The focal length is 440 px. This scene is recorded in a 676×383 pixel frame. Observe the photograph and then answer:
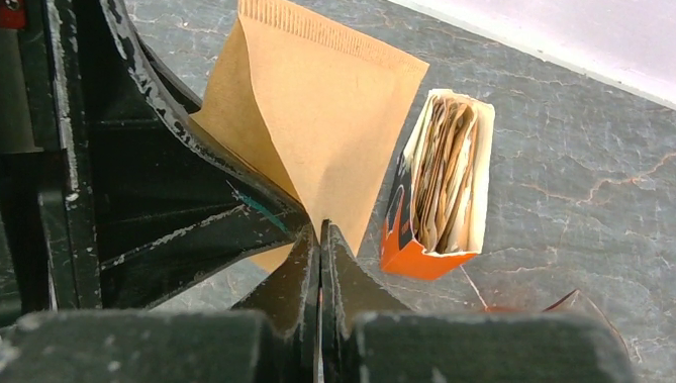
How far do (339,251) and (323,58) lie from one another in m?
0.067

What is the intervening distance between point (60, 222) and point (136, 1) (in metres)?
0.540

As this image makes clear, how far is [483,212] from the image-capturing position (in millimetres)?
337

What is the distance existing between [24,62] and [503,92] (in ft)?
1.747

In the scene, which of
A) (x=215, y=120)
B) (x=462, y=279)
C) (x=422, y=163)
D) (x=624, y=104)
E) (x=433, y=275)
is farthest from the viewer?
(x=624, y=104)

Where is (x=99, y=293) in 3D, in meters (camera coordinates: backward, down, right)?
(-0.113, 0.027, -0.063)

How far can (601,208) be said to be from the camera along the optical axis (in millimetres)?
491

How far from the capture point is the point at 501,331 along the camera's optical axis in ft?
0.110

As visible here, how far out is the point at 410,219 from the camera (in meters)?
0.329

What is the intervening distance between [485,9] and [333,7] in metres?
0.194

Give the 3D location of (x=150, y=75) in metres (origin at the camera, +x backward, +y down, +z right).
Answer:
(-0.095, -0.026, -0.042)

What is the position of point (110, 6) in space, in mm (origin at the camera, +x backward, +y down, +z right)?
(-81, -35, -43)

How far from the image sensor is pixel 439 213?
347mm

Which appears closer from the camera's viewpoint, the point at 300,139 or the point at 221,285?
the point at 300,139

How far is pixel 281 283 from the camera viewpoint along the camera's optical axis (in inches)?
3.63

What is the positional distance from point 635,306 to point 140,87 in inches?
20.46

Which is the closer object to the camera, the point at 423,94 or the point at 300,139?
the point at 300,139

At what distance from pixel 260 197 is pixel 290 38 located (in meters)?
0.052

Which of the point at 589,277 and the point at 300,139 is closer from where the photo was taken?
the point at 300,139

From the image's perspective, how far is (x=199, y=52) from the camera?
0.518 meters

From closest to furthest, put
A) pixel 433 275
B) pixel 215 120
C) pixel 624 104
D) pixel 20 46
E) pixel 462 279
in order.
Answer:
pixel 20 46
pixel 215 120
pixel 433 275
pixel 462 279
pixel 624 104

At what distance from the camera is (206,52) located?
51.9 cm

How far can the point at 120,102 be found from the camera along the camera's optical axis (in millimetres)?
99
